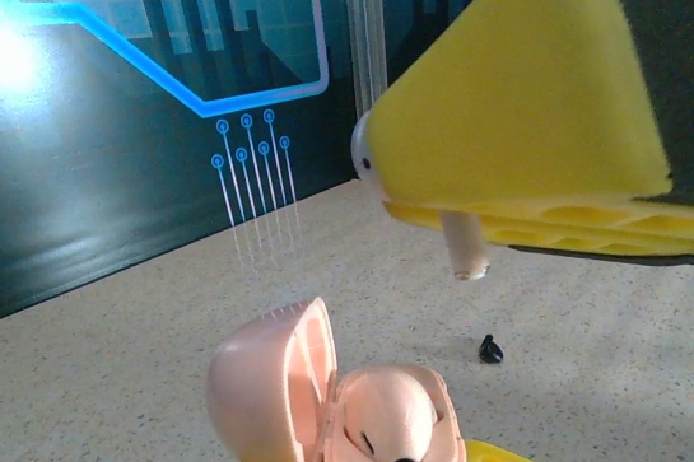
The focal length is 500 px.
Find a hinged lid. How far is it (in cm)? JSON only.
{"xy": [273, 374], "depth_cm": 6.3}
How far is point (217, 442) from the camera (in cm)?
30.7
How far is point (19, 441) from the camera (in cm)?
31.9
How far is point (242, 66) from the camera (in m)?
0.615
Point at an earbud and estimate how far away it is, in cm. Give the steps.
Location: (389, 409)
Edges: (345, 416), (436, 416)
Apparent span = 436 - 345 = 91 px
Actual span ≈ 1.3 cm
Distance from the camera = focal length × actual span / apparent span = 500 × 1.3 / 91 = 7.1 cm
